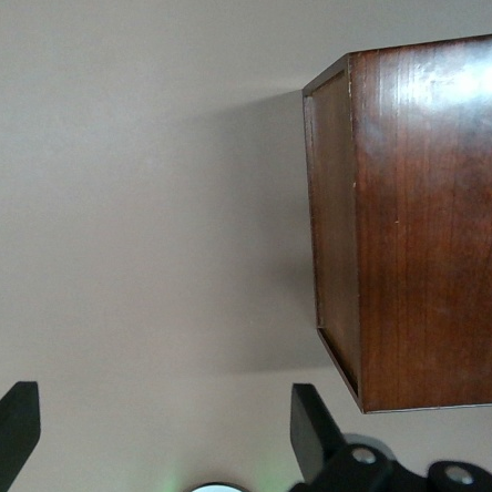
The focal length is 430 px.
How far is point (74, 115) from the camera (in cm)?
59.5
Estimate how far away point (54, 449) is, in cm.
70.1
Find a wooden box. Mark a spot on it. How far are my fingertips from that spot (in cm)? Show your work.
Where the fingertips would meet: at (164, 406), depth ~ 16.4 cm
Wooden box: at (432, 217), depth ~ 38.6 cm
Ahead = object depth - fingertip depth = 38.6 - 16.4 = 22.2 cm
Right of the fingertips ~ 22.8 cm
Down from the fingertips ~ -8.6 cm
Straight-line distance = sqrt(ahead**2 + right**2 + down**2) = sqrt(22.2**2 + 22.8**2 + (-8.6)**2) = 33.0 cm
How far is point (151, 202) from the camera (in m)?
0.612
